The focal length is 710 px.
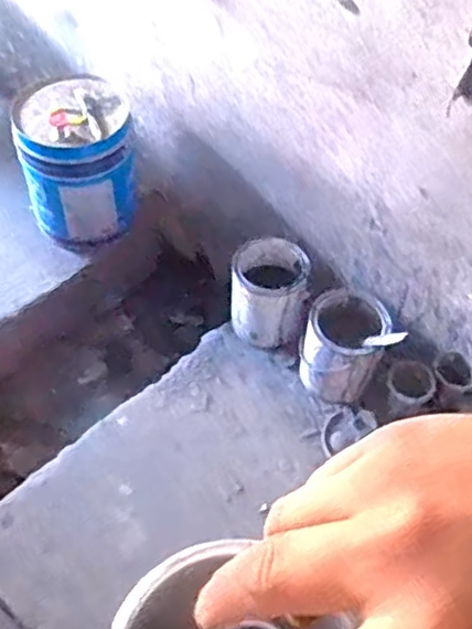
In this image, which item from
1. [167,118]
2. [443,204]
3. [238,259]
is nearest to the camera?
[443,204]

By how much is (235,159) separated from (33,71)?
0.903m

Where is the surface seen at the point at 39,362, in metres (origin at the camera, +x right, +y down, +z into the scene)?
(-0.529, 0.128, 1.950)

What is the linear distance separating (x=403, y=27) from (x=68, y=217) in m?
0.971

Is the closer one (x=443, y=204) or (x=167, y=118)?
(x=443, y=204)

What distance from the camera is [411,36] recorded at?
1.166 metres

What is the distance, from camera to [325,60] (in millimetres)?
1341

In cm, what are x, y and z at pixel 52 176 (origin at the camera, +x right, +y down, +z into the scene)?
(-44.5, -33.7, 173.9)

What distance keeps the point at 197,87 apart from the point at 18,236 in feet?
2.168

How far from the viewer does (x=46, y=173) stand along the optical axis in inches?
68.69

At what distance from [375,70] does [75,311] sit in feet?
3.592

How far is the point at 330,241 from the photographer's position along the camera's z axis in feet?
5.533

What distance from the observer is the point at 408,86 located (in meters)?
1.236

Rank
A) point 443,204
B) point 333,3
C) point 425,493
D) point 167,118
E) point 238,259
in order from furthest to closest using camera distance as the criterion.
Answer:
point 167,118
point 238,259
point 443,204
point 333,3
point 425,493

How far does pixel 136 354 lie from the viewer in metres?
2.024

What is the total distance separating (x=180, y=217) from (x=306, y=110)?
624 millimetres

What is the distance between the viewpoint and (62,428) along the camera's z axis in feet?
6.351

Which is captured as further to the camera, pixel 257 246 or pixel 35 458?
pixel 35 458

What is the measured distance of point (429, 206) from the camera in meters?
1.404

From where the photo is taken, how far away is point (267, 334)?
5.599 ft

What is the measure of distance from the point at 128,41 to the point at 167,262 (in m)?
0.598

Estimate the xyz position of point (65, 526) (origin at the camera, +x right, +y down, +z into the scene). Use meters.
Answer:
(-0.331, 0.413, 1.420)

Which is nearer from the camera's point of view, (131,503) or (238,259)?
(131,503)
